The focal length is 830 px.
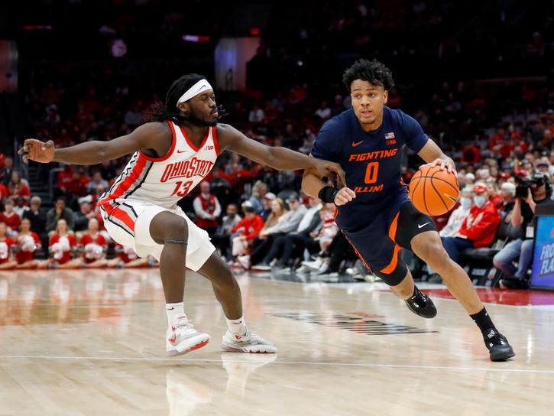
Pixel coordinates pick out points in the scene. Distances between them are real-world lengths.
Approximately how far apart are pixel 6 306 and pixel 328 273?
6353mm

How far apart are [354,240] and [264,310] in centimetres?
273

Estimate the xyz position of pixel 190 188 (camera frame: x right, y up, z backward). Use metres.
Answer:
(-0.57, 0.13, -5.43)

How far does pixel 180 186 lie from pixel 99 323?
7.69ft

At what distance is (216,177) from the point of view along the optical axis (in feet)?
65.7

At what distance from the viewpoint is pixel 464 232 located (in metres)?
11.9

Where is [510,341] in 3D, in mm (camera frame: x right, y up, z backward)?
(1702, -974, -6014)

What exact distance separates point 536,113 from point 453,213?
34.7 ft

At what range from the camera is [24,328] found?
22.1ft

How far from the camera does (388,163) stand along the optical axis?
222 inches

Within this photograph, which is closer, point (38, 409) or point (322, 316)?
point (38, 409)

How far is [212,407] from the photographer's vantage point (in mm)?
3729

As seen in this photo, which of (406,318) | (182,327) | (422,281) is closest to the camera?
(182,327)

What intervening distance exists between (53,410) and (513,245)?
8.55 metres

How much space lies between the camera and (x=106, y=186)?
64.0ft

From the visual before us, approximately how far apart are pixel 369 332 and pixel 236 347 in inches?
56.4

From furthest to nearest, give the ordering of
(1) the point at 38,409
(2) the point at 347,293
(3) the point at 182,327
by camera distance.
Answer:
1. (2) the point at 347,293
2. (3) the point at 182,327
3. (1) the point at 38,409

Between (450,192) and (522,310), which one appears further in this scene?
(522,310)

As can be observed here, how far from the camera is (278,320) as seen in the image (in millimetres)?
7446

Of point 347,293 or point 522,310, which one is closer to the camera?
point 522,310

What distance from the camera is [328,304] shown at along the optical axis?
9056mm

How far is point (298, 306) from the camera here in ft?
29.2

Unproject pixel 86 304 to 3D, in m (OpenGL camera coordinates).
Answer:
(-2.06, -1.04, -8.96)
